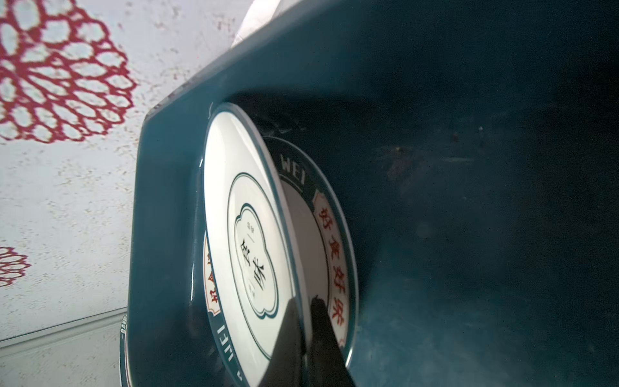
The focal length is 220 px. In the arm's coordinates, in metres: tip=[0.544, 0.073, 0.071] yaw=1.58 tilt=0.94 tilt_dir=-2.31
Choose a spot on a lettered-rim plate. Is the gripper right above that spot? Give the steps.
Lettered-rim plate: pixel (331, 234)
Where the gripper would land: (338, 296)
Gap right in the picture ~ -0.004 m
Gap up in the picture ~ 0.030 m
Picture right, in the arm's axes = (cos(yaw), sin(yaw)) = (cos(1.58), sin(1.58)) = (-0.009, 1.000)
Picture up, in the arm's axes = (-sin(yaw), cos(yaw)) = (-1.000, -0.009)
Move = gap right * picture right + gap up * picture up = -0.004 * (-0.009, 1.000) + 0.030 * (-1.000, -0.009) = (-0.030, -0.004) m
Goal = tip + move = (0.544, 0.073) + (-0.030, -0.004) = (0.514, 0.069) m
Length of the move = sqrt((-0.030)**2 + (-0.004)**2) = 0.030 m
Lined up (within 0.02 m)? 0.030 >= 0.02, so no
